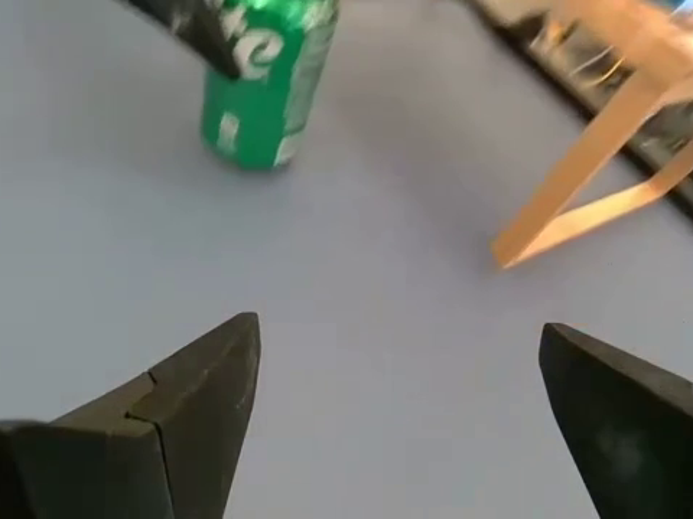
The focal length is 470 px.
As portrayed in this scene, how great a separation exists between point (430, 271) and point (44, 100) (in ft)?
0.91

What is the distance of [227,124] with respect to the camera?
290 mm

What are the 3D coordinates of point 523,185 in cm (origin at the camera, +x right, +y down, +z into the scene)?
(15.9, -6.6, 41.3)

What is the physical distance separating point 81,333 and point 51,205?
84mm

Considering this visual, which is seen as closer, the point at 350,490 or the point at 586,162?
the point at 350,490

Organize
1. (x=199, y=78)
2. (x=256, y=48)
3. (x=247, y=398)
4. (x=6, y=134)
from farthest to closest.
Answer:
(x=199, y=78), (x=6, y=134), (x=256, y=48), (x=247, y=398)

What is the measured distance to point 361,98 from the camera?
0.42 metres

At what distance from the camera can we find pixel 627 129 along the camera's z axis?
9.21 inches

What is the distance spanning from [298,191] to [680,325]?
317 mm

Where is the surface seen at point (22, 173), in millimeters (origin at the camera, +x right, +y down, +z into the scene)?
(-183, -49, 270)

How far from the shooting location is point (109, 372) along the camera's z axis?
218mm

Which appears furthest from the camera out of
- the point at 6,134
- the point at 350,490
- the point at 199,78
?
the point at 199,78

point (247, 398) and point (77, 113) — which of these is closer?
point (247, 398)

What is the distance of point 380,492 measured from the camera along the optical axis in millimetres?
218

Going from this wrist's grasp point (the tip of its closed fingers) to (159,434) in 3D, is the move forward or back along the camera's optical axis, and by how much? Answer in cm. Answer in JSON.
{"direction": "back", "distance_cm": 4.7}

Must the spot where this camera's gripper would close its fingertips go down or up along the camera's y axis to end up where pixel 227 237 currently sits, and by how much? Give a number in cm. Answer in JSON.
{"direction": "up", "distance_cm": 3.2}

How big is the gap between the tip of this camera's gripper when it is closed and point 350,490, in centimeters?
13.9

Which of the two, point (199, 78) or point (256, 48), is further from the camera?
point (199, 78)

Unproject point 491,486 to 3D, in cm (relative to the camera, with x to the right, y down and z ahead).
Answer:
(7.4, 11.6, 23.5)

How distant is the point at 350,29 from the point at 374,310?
13.77 inches

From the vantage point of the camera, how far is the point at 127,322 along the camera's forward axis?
236 mm

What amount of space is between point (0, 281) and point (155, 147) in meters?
0.12

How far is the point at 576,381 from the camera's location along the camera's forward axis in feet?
0.29

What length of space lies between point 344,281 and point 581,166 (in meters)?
0.15

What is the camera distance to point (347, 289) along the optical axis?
288mm

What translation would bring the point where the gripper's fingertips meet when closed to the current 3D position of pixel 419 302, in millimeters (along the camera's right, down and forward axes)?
(32, 8, 190)

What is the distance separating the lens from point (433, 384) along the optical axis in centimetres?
26.4
